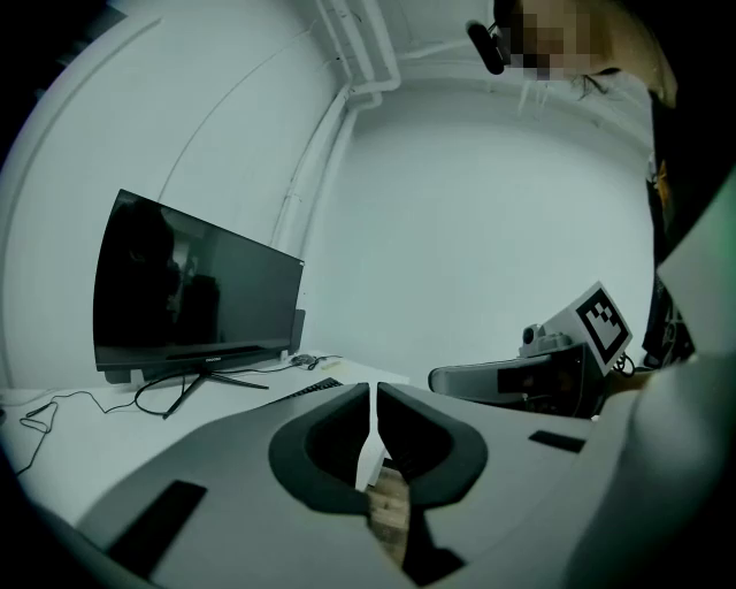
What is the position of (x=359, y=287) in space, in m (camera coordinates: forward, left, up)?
(1.041, 0.066, 0.056)

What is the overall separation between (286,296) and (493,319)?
0.956 metres

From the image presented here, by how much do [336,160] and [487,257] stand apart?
1.163 metres

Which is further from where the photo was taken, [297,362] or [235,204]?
[297,362]

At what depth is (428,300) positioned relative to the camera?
2.912 ft

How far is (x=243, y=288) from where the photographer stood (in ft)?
1.523

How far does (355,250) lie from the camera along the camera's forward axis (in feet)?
3.545

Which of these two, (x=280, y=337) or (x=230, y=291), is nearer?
(x=230, y=291)

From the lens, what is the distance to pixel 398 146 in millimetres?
1069

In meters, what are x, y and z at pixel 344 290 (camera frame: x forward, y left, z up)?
(1.078, 0.162, 0.037)

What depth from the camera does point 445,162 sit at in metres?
0.922

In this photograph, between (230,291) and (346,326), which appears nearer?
(230,291)

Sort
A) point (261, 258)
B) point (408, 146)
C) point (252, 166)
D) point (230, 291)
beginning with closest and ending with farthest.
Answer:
point (230, 291)
point (261, 258)
point (252, 166)
point (408, 146)

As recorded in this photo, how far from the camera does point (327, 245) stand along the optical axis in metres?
1.168

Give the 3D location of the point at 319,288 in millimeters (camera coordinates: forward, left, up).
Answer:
(1132, 341, 55)

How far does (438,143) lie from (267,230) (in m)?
1.270

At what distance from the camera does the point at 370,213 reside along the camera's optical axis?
107.3 centimetres

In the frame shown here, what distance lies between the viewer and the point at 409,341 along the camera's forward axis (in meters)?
0.897

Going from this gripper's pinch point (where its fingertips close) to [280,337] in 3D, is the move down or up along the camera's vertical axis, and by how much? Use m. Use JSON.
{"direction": "down", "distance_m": 0.107}

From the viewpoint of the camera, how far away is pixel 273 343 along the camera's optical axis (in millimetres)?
593

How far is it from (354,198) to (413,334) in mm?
987

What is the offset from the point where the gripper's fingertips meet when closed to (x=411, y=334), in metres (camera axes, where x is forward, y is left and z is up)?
(0.790, -0.209, -0.148)

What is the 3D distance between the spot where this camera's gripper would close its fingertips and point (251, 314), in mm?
554

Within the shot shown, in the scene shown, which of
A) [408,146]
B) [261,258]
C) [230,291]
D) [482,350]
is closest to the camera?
[230,291]

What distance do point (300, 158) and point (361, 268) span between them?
76.2 centimetres

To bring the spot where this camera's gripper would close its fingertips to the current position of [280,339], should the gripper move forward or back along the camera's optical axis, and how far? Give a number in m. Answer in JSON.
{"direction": "forward", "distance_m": 0.513}

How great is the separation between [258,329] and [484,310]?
992mm
